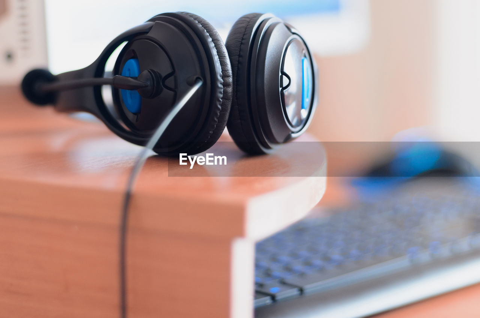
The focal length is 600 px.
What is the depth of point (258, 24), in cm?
37.2
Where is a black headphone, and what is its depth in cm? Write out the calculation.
Location: (177, 62)
Edge pixels: (21, 86), (314, 81)
Span in the image = √((314 - 21)² + (86 - 81)²) = 293 px
Actual span ≈ 17.4 cm
Distance = focal length × actual span / span in the image = 600 × 17.4 / 293 = 35.6 cm
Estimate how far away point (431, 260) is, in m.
0.43
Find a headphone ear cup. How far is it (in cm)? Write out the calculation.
Location: (226, 86)
Edge pixels: (211, 24), (218, 138)
Span in the image = √((218 - 211)² + (138 - 24)²) = 114 px
Actual span ≈ 6.6 cm
Distance = focal length × actual span / span in the image = 600 × 6.6 / 114 = 34.7 cm
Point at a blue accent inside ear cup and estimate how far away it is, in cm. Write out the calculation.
Location: (131, 94)
Edge pixels: (130, 58), (133, 113)
Span in the image = √((133 - 130)² + (113 - 58)²) = 55 px
Actual span ≈ 3.3 cm
Distance = focal length × actual span / span in the image = 600 × 3.3 / 55 = 36.0 cm
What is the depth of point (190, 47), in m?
0.34
